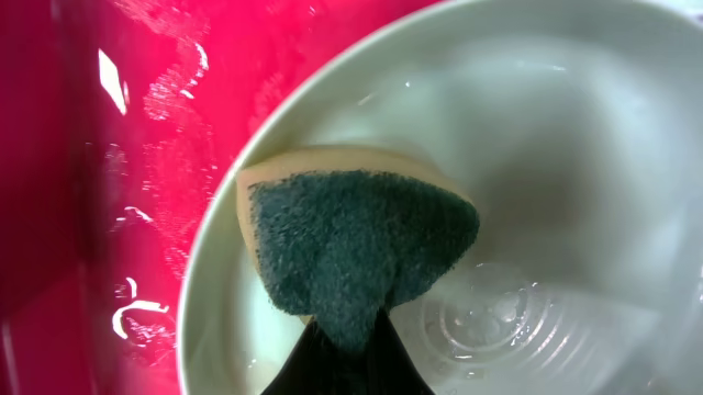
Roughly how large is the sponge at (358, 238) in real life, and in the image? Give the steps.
True size ≈ 4.8 cm
Opposite edges: (281, 156), (415, 298)
Size in pixels = √((415 − 281)² + (298 − 156)²) = 195 px
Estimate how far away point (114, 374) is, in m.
0.108
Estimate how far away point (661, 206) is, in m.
0.112
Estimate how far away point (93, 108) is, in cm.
8.9
